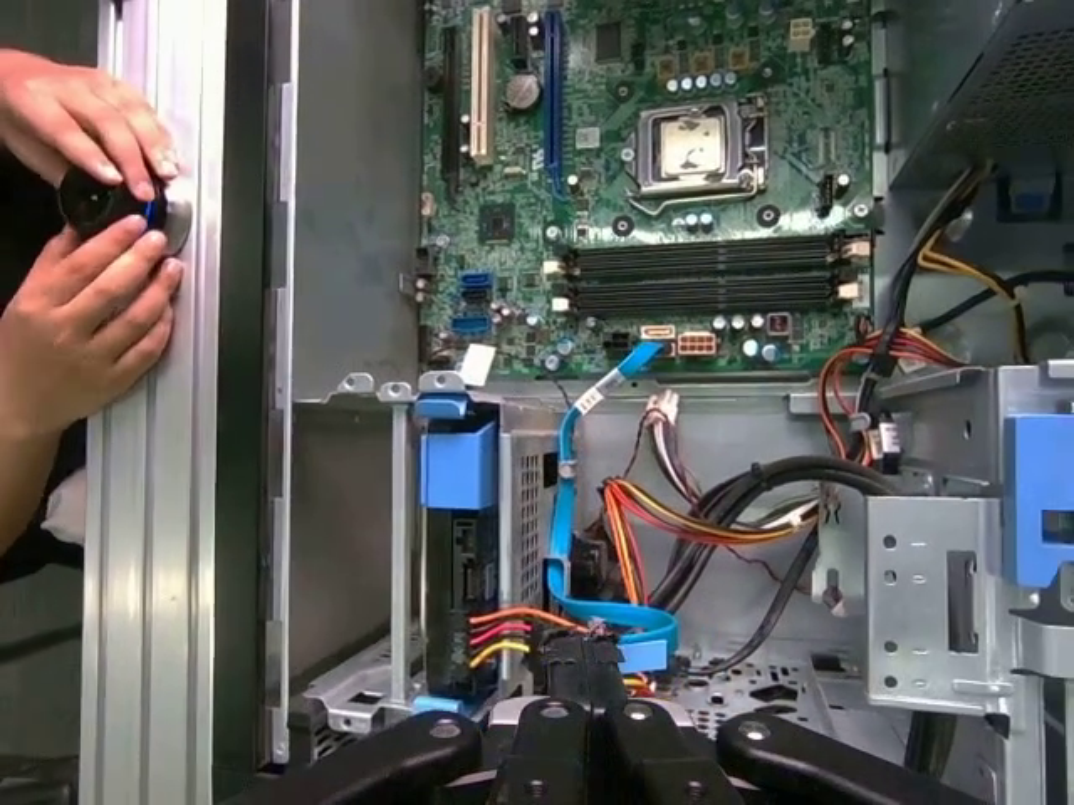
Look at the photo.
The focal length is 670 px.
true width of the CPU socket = 4.8 cm
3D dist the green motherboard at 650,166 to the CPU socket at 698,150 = 2.6 cm
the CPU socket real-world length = 7.2 cm
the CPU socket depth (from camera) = 34.9 cm
